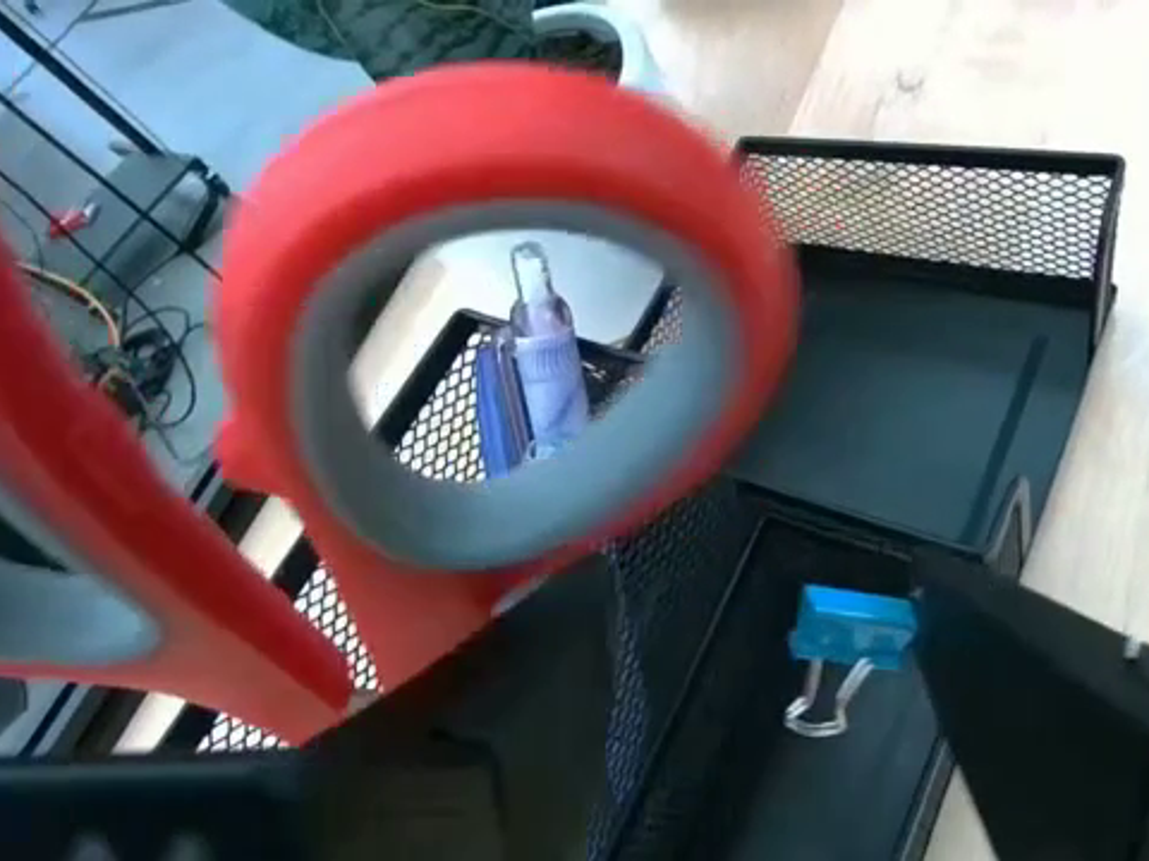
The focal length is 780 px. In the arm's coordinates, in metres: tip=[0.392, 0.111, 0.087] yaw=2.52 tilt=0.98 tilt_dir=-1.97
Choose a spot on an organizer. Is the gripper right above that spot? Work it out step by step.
Organizer: pixel (922, 455)
Spot straight below the gripper: (760, 573)
Gap right in the picture ~ 0.027 m
Gap up in the picture ~ 0.069 m
Picture right, in the arm's axes = (cos(yaw), sin(yaw)) = (cos(2.52), sin(2.52)) = (-0.813, 0.582)
Picture up, in the arm's axes = (-sin(yaw), cos(yaw)) = (-0.582, -0.813)
Move = gap right * picture right + gap up * picture up = 0.027 * (-0.813, 0.582) + 0.069 * (-0.582, -0.813) = (-0.062, -0.040) m
Target = tip + move = (0.392, 0.111) + (-0.062, -0.040) = (0.330, 0.071) m
Length of the move = sqrt((-0.062)**2 + (-0.040)**2) = 0.074 m
Lined up (within 0.02 m)? 0.074 >= 0.02, so no
